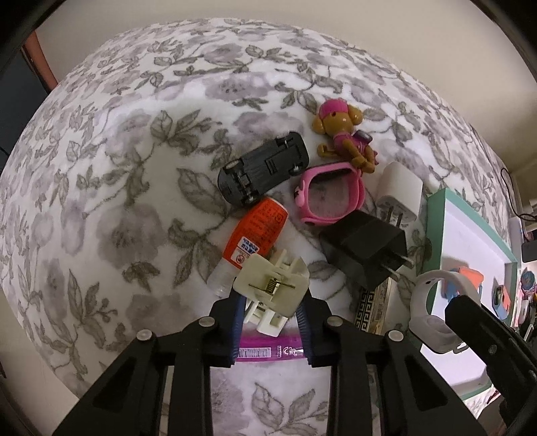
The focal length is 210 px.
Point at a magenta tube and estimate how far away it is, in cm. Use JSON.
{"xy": [268, 349], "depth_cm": 12.8}
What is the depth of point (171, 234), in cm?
15.2
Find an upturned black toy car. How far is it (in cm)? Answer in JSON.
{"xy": [263, 168], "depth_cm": 14.8}
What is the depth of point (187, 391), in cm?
4.4
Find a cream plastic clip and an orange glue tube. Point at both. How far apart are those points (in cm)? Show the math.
Cream plastic clip: at (271, 289), depth ≈ 10.4 cm
Orange glue tube: at (255, 235), depth ≈ 13.8 cm
Difference across the image ≈ 2.9 cm
Depth difference = 13.8 - 10.4 = 3.4 cm
Distance = sqrt(difference across the image^2 + depth difference^2) = sqrt(2.9^2 + 3.4^2) = 4.5 cm
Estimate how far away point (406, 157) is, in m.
0.19
